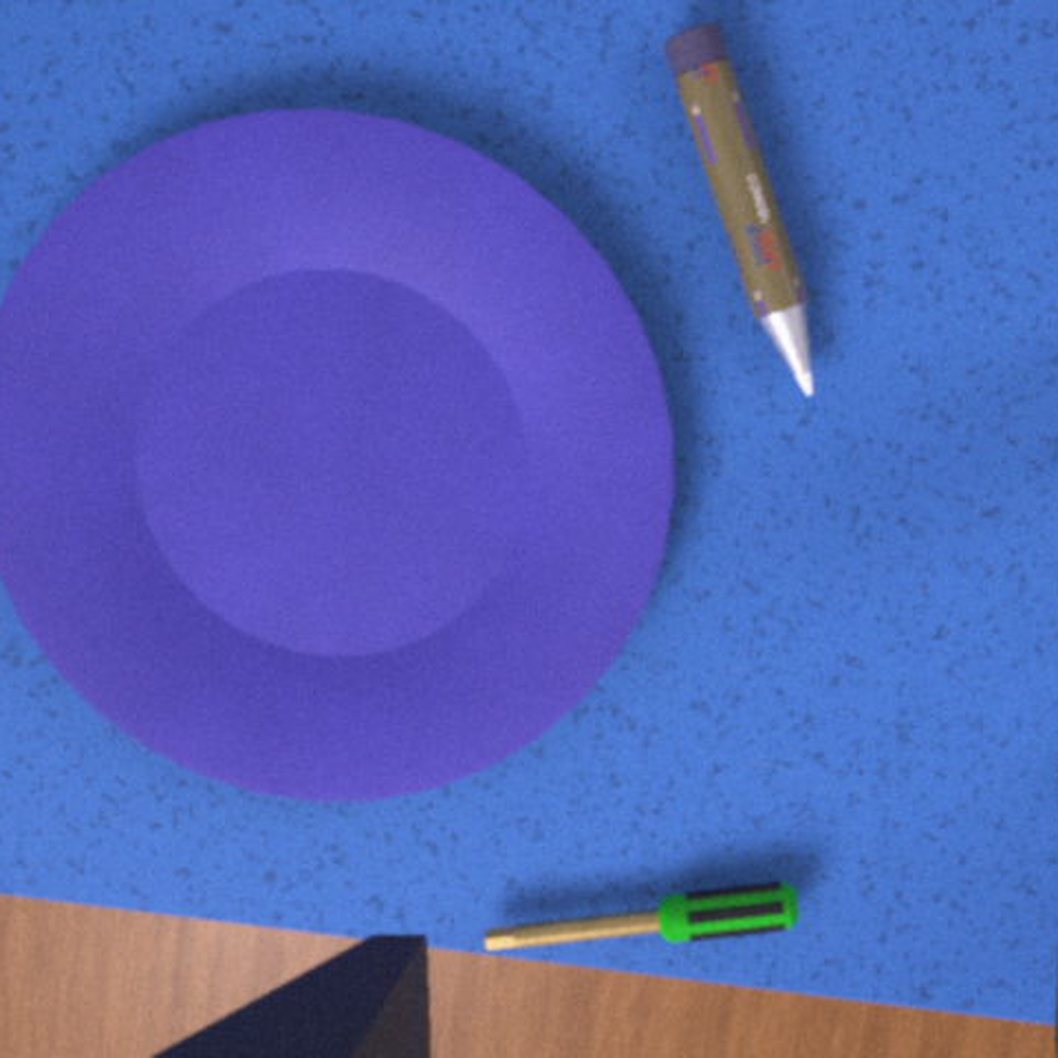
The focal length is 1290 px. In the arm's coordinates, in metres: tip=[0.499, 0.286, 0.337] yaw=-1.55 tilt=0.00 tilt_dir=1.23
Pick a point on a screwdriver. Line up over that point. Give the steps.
Screwdriver: at (668, 918)
Where the gripper would land: (688, 524)
Error right in the picture ≈ -0.007 m
Error up in the picture ≈ -0.135 m
Picture right, in the arm's axes = (cos(yaw), sin(yaw)) = (cos(-1.55), sin(-1.55)) = (0.021, -1.000)
Picture up, in the arm's axes = (-sin(yaw), cos(yaw)) = (1.000, 0.021)
Move = error right × picture right + error up × picture up = -0.007 × (0.021, -1.000) + (-0.135) × (1.000, 0.021) = (-0.135, 0.004) m
New position = tip + move = (0.499, 0.286) + (-0.135, 0.004) = (0.364, 0.290) m
Length of the move = √((-0.135)² + 0.004²) = 0.135 m
Lined up to begin with (within 0.02 m)? 0.135 ≥ 0.02, so no
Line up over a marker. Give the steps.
Marker: at (741, 190)
Where the gripper would land: (688, 524)
Error right in the picture ≈ 0.015 m
Error up in the picture ≈ 0.109 m
Picture right, in the arm's axes = (cos(yaw), sin(yaw)) = (cos(-1.55), sin(-1.55)) = (0.021, -1.000)
Picture up, in the arm's axes = (-sin(yaw), cos(yaw)) = (1.000, 0.021)
Move = error right × picture right + error up × picture up = 0.015 × (0.021, -1.000) + 0.109 × (1.000, 0.021) = (0.109, -0.013) m
New position = tip + move = (0.499, 0.286) + (0.109, -0.013) = (0.608, 0.273) m
Length of the move = √(0.109² + (-0.013)²) = 0.110 m
Lined up to begin with (within 0.02 m)? 0.110 ≥ 0.02, so no
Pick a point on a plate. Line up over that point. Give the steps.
Plate: at (322, 455)
Where the gripper would land: (688, 524)
Error right in the picture ≈ -0.122 m
Error up in the picture ≈ 0.025 m
Picture right, in the arm's axes = (cos(yaw), sin(yaw)) = (cos(-1.55), sin(-1.55)) = (0.021, -1.000)
Picture up, in the arm's axes = (-sin(yaw), cos(yaw)) = (1.000, 0.021)
Move = error right × picture right + error up × picture up = -0.122 × (0.021, -1.000) + 0.025 × (1.000, 0.021) = (0.022, 0.123) m
New position = tip + move = (0.499, 0.286) + (0.022, 0.123) = (0.521, 0.409) m
Length of the move = √(0.022² + 0.123²) = 0.125 m
Lined up to begin with (within 0.02 m)? 0.125 ≥ 0.02, so no
